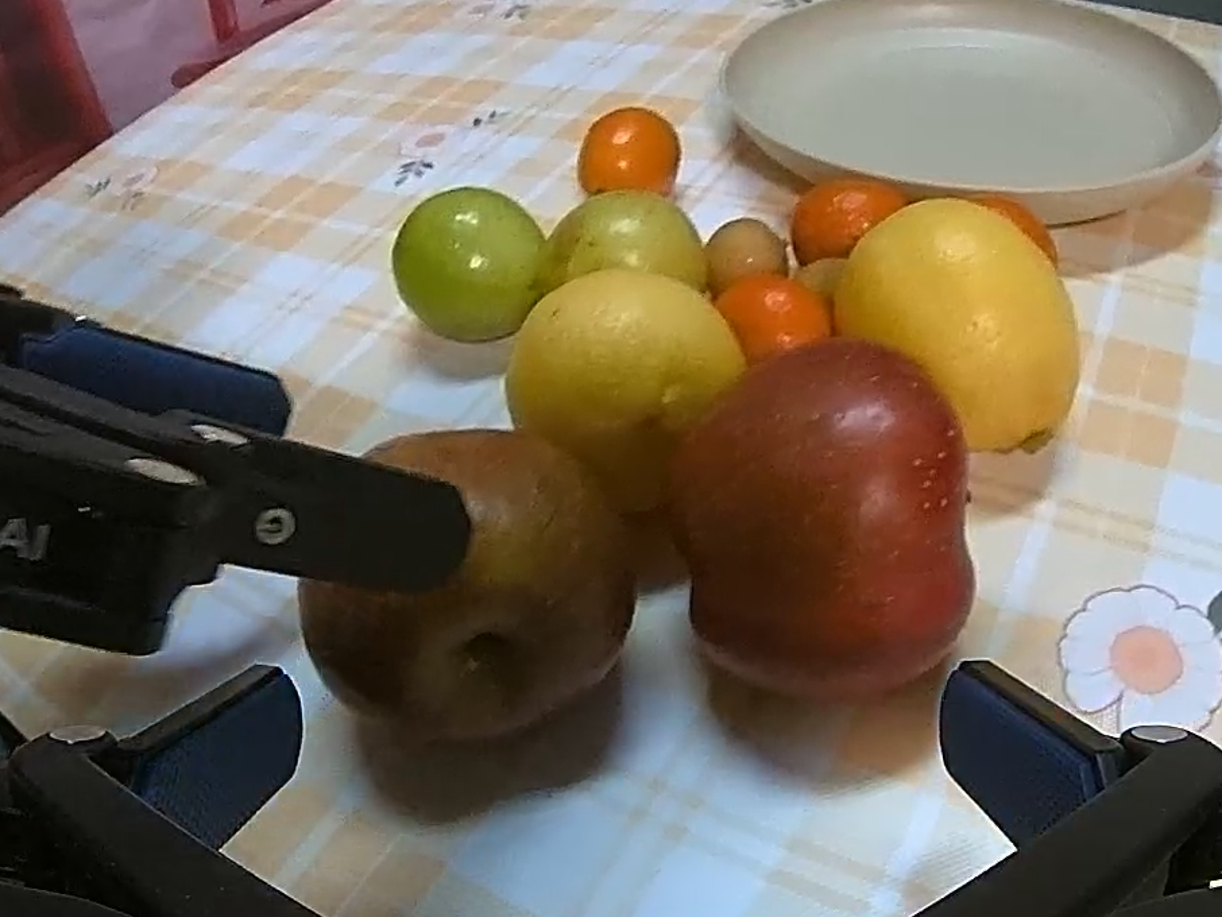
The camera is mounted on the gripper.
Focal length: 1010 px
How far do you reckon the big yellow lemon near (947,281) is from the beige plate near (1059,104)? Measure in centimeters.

20.0

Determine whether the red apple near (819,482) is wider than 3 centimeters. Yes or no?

Yes

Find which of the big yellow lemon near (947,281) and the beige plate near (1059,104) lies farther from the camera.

beige plate

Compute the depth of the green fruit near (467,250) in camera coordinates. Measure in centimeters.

28.1

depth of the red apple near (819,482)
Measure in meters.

0.167

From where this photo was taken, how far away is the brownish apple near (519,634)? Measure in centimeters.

17.4

